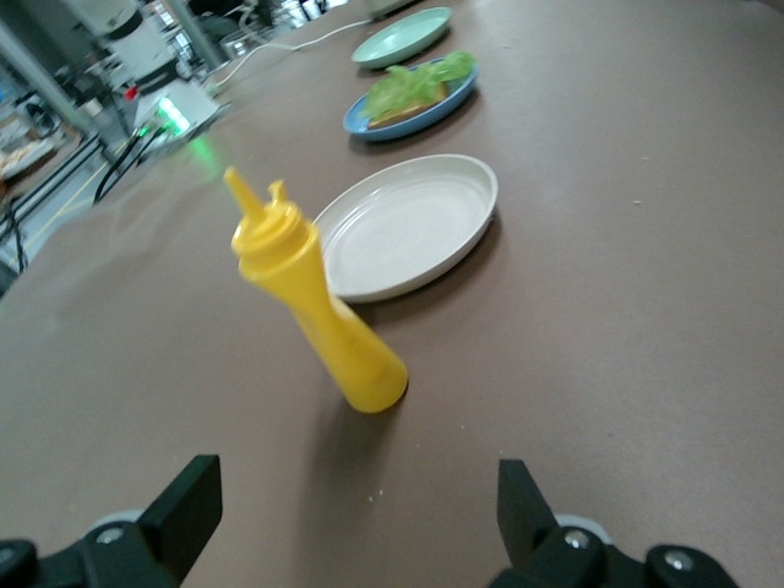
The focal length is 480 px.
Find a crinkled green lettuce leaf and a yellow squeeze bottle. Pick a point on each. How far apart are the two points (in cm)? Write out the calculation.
Crinkled green lettuce leaf: at (407, 88), depth ~ 63.4 cm
Yellow squeeze bottle: at (276, 244), depth ~ 22.5 cm
Difference across the image ~ 26.4 cm
Depth difference = 63.4 - 22.5 = 40.9 cm
Straight-line distance = sqrt(difference across the image**2 + depth difference**2) = sqrt(26.4**2 + 40.9**2) = 48.7 cm
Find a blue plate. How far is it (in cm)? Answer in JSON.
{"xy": [355, 123], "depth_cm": 66.1}
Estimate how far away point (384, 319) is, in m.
0.38
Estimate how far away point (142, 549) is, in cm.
10.3
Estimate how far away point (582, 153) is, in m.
0.43
